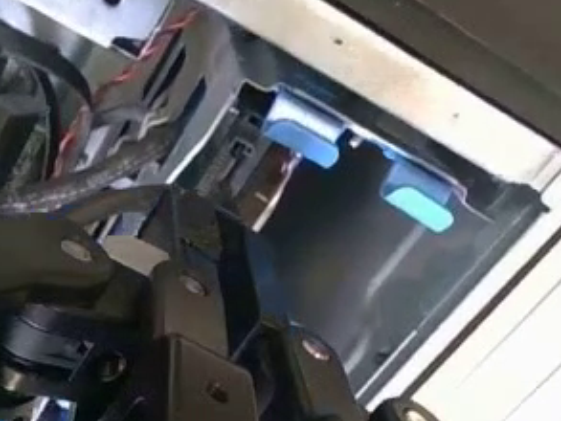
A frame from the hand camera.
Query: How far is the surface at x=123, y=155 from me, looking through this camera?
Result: Roughly 0.193 m.
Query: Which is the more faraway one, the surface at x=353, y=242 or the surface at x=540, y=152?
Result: The surface at x=353, y=242.
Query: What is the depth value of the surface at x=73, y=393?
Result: Roughly 0.104 m.
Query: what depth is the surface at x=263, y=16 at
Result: Roughly 0.136 m.
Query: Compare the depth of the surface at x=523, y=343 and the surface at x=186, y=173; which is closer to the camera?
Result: The surface at x=186, y=173.
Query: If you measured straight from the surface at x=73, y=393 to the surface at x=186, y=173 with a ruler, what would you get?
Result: Roughly 0.076 m.
